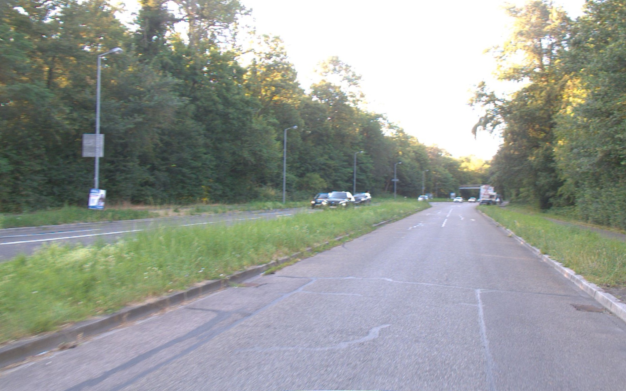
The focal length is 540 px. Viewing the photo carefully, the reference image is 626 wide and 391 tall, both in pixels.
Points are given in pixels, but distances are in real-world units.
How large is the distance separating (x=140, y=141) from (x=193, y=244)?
910 inches

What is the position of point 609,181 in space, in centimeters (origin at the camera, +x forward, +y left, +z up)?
(2714, -1492, 67)

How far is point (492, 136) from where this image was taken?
196ft

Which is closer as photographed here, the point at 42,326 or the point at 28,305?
the point at 42,326

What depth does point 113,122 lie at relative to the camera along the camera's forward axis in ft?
98.6

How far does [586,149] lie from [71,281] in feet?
79.2

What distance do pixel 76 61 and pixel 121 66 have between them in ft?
7.70

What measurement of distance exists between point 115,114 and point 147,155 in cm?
704

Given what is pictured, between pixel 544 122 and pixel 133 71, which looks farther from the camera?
pixel 544 122

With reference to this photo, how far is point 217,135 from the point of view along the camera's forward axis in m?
45.4

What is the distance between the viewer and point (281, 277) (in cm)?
1016

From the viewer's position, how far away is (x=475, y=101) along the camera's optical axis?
55180 millimetres

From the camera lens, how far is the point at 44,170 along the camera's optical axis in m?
27.0

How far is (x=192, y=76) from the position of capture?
43537 millimetres

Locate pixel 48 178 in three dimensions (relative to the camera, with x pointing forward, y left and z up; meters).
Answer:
(27.54, 13.38, 0.83)

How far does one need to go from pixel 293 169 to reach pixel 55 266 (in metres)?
66.3

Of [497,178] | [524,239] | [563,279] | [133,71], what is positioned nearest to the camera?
[563,279]

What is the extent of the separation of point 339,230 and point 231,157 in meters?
29.3

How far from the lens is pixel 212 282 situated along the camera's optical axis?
869 cm

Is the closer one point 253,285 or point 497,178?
point 253,285

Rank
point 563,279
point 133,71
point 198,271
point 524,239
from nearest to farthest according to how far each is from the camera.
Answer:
point 198,271 → point 563,279 → point 524,239 → point 133,71

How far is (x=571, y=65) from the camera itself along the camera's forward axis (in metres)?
23.6

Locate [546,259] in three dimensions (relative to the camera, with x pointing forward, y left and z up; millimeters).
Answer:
(14243, -6164, -1599)
